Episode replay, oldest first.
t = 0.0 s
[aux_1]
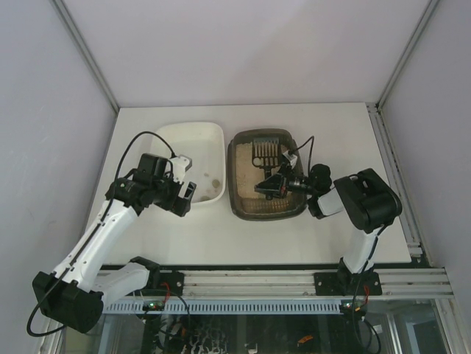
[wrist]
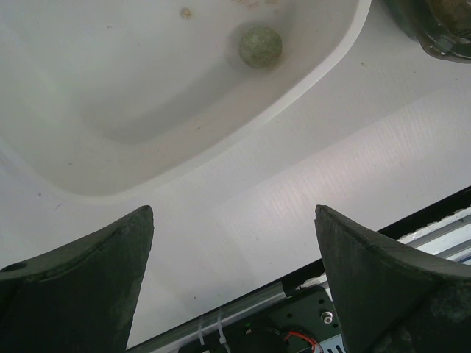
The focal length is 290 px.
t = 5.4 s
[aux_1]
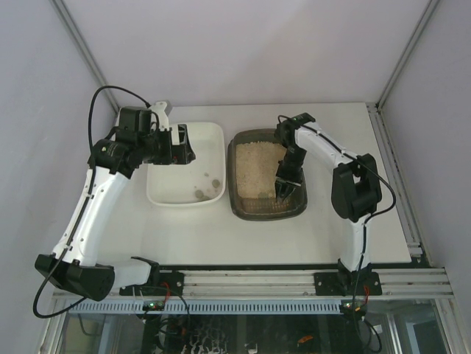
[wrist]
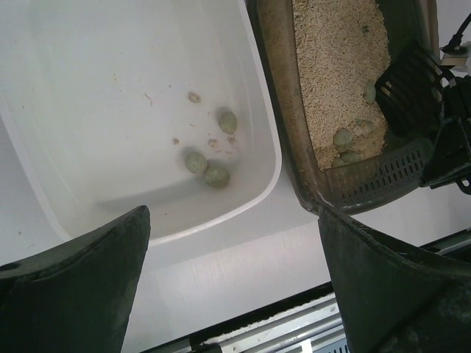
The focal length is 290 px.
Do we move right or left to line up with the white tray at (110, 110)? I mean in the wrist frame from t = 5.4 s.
Left.

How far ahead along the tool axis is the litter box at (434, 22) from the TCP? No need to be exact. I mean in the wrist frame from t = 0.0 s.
121 mm.

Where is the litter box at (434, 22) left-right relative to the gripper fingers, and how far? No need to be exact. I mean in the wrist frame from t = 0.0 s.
Right 136 mm.

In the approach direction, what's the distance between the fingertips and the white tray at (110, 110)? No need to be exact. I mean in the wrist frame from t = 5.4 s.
228 mm.

